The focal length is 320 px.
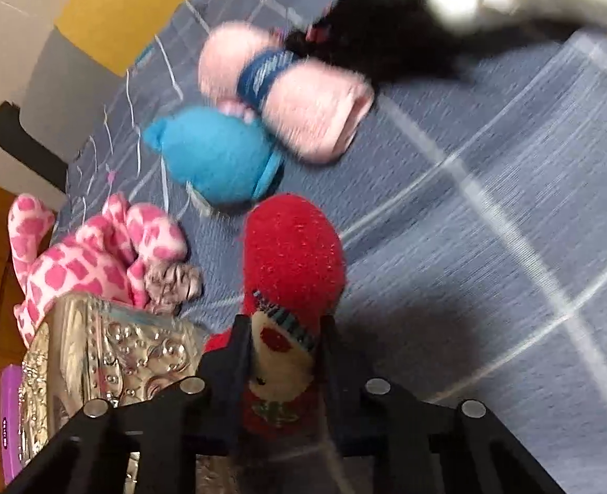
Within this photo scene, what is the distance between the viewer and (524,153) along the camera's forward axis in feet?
0.349

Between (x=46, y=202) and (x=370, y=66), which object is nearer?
(x=370, y=66)

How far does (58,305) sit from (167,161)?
4.13 inches

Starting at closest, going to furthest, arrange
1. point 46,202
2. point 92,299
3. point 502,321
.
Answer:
point 502,321
point 92,299
point 46,202

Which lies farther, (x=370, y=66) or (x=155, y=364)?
(x=370, y=66)

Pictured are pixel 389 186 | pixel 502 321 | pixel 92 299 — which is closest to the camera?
pixel 502 321

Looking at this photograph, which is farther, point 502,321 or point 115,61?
point 115,61

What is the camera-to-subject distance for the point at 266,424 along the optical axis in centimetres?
10.4

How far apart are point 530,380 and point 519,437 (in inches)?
0.81

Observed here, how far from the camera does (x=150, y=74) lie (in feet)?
1.677

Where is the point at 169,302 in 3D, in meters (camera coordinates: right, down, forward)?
(-0.090, 0.038, 0.201)

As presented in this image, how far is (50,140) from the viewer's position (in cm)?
76.9

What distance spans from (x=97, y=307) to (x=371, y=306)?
0.397ft

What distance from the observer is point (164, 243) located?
0.214 metres

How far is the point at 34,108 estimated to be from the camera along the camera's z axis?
0.685 metres

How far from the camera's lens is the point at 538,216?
0.098m

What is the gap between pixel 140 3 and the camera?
56.2 centimetres

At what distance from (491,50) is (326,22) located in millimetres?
100

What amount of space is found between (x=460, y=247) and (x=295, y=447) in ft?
0.371

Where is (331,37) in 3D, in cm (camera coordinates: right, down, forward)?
(1.9, -12.8, 16.8)

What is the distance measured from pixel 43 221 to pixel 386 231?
0.269 m

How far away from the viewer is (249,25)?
0.379 metres

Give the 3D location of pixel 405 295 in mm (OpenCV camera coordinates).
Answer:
(41, 20, 124)
